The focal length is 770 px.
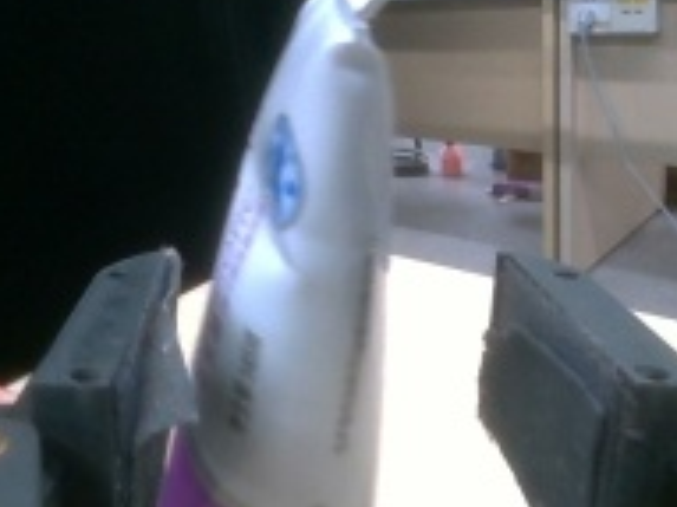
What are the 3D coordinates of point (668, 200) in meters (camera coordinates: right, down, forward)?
(0.887, -0.143, 2.180)

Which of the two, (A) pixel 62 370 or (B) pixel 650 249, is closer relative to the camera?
(A) pixel 62 370

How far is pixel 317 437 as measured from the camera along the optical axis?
9.8 centimetres

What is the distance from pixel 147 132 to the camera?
1442 millimetres

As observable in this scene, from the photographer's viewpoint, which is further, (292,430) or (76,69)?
(76,69)

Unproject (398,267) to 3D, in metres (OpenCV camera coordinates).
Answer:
(0.045, 0.011, 0.605)

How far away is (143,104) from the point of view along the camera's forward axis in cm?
142.2

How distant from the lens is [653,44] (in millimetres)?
1521

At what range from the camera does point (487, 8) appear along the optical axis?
5.518ft

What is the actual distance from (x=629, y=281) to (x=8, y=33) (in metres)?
1.405

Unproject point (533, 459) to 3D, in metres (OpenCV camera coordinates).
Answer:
(0.022, 0.024, 0.091)

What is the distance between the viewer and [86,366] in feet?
0.233

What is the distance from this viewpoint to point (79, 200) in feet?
4.486

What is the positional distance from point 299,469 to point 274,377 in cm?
1.5

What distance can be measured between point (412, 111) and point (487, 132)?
8.14 inches

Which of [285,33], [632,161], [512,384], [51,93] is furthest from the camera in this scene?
[632,161]

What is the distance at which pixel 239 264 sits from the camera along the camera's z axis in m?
0.095

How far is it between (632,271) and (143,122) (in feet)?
3.844

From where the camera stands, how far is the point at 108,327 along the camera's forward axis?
7.9 centimetres

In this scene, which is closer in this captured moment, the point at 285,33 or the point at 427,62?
the point at 285,33

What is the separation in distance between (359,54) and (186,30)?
1449 mm

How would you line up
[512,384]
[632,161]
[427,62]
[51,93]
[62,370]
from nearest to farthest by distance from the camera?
[62,370], [512,384], [51,93], [632,161], [427,62]

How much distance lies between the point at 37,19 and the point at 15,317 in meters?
0.514
